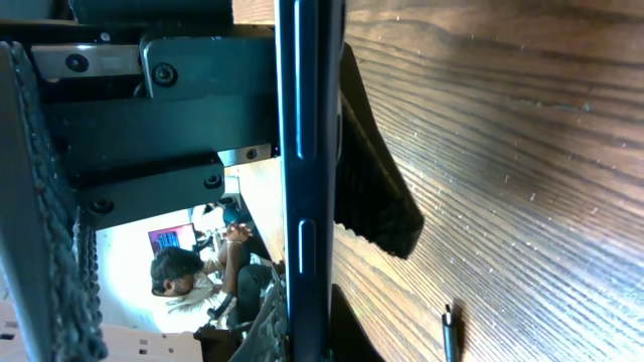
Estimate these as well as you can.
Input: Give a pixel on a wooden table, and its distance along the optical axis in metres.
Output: (x=523, y=151), 0.13 m
